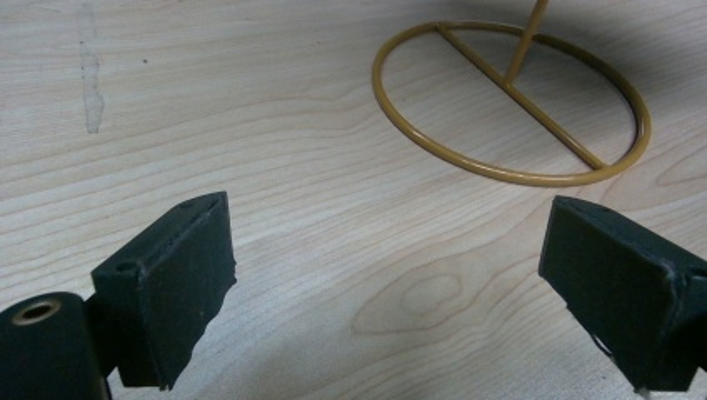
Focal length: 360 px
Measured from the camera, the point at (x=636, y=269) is 6.6cm away.
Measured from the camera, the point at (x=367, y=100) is 20.8cm away.
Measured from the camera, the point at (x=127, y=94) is 19.8cm away.
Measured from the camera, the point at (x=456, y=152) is 17.8cm away.
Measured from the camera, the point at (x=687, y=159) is 18.9cm away.
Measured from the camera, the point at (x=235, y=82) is 21.1cm away.
